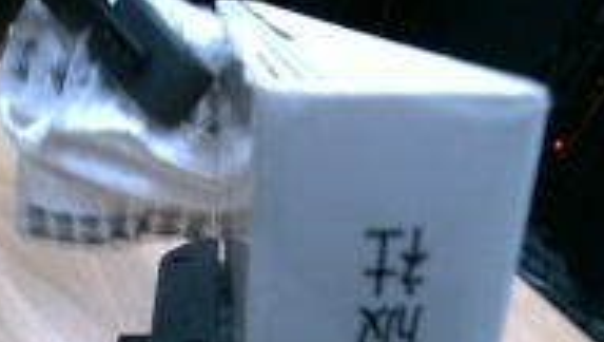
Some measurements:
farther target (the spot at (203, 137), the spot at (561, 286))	the spot at (561, 286)
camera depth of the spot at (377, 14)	1561 millimeters
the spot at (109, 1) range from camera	209 millimeters
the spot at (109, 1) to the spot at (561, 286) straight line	1789 millimeters
